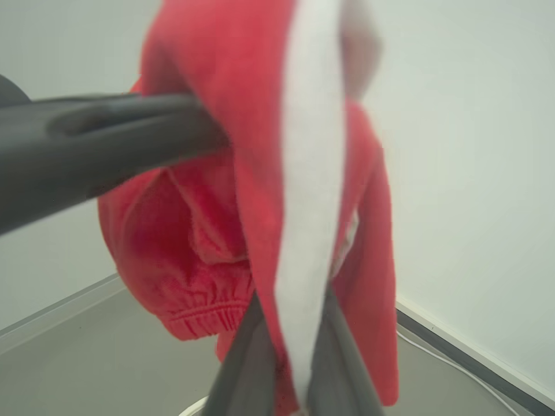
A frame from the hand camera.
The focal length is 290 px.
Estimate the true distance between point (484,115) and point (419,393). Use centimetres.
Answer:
Approximately 49.9 centimetres.
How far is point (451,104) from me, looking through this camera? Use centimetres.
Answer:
Approximately 45.5 centimetres.
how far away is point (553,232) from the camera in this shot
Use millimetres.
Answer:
Approximately 395 millimetres.
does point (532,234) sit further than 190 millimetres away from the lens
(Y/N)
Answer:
Y.
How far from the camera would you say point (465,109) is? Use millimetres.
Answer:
Approximately 441 millimetres.
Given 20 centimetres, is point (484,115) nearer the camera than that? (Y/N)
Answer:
N.
